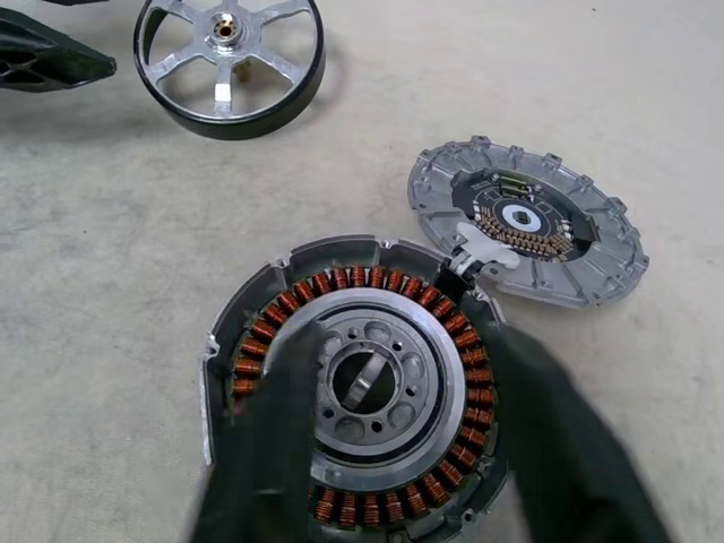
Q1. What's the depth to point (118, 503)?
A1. approximately 131 mm

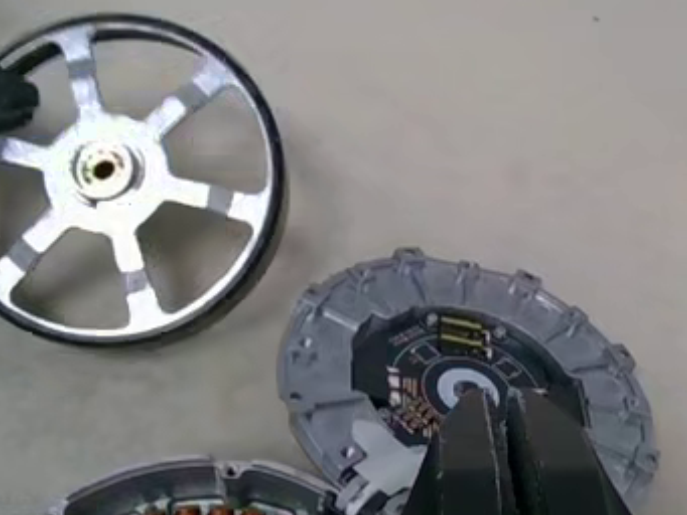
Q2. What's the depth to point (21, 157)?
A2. approximately 209 mm

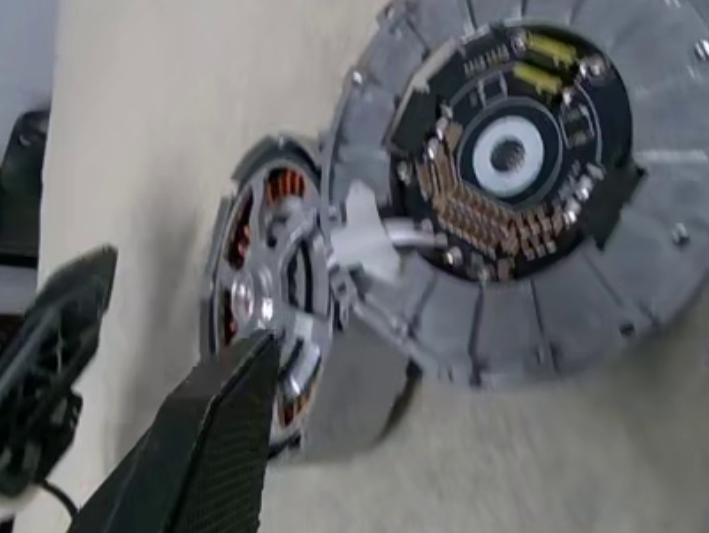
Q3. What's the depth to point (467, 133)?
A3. approximately 129 mm

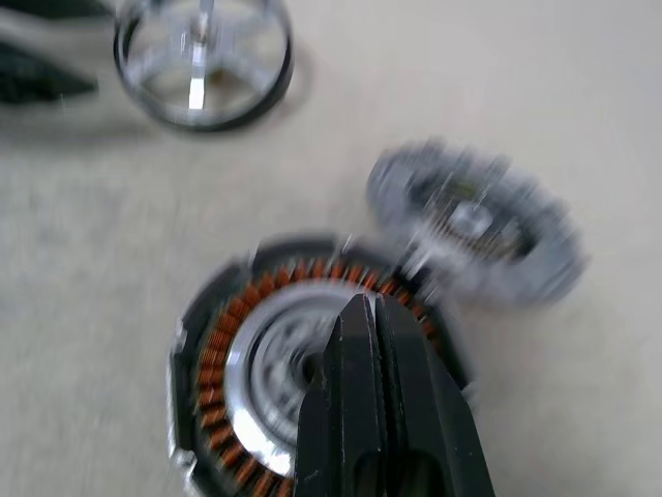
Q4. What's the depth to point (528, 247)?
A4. approximately 164 mm

